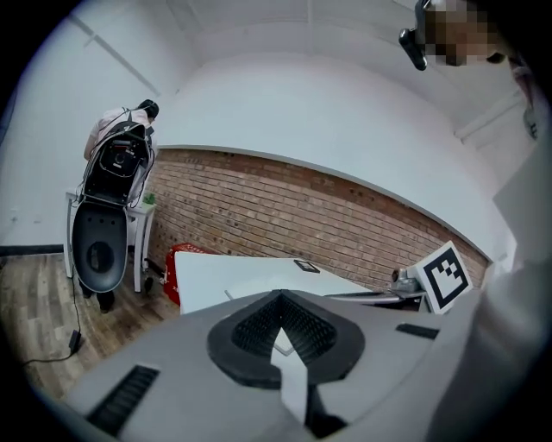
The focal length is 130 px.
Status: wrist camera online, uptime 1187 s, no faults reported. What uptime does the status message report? 1187 s
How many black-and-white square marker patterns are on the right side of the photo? There is one square marker pattern.
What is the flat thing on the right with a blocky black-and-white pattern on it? A fiducial marker
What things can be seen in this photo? A brick wall, a white table, a person, an open black case, a wooden floor, a square marker and part of a gripper are in view.
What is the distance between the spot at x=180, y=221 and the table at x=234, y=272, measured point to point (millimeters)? 1076
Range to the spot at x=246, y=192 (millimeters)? 1047
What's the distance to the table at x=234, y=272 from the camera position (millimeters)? 434
